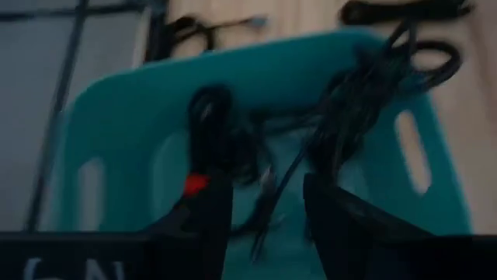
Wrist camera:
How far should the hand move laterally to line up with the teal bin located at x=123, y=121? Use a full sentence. The lateral offset of the teal bin located at x=123, y=121 from the gripper fingertips is 12.6 centimetres left.
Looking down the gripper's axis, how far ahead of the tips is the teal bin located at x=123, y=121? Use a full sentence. Along the gripper's pointing direction, the teal bin located at x=123, y=121 lies ahead of the fingertips by 12.3 centimetres.
